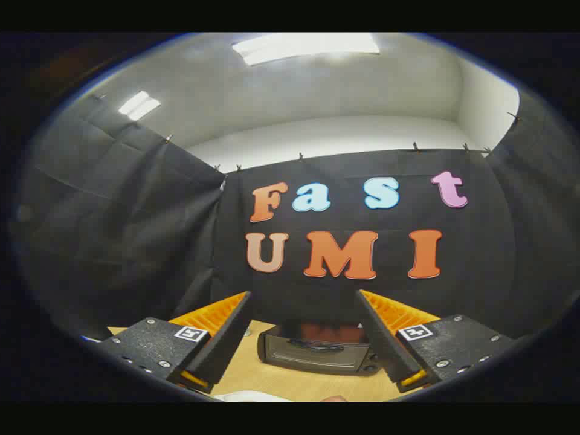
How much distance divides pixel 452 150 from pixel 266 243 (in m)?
1.410

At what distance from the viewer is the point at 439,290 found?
70.9 cm

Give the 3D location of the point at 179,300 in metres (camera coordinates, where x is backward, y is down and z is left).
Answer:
(-1.089, 0.635, 0.778)

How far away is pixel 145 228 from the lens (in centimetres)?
91.4

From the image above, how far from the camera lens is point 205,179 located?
4.499 feet

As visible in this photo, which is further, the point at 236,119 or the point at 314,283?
the point at 236,119

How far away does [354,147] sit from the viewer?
228.9cm

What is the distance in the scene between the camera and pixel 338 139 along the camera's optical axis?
7.845 ft

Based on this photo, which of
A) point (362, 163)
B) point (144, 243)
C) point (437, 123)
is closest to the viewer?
point (144, 243)

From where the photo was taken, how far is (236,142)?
2.921 meters

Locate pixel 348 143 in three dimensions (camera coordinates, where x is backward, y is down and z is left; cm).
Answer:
(-233.3, -111.6, -73.7)

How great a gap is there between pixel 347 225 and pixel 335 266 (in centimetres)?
25.3

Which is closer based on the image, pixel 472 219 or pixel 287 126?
pixel 472 219

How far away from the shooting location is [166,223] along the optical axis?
41.45 inches

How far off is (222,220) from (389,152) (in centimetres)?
126.3

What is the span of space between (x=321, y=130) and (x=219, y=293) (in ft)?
8.394

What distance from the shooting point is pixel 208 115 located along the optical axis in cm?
251.1

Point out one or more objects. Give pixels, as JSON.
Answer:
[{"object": "toaster oven", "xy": [316, 353]}]
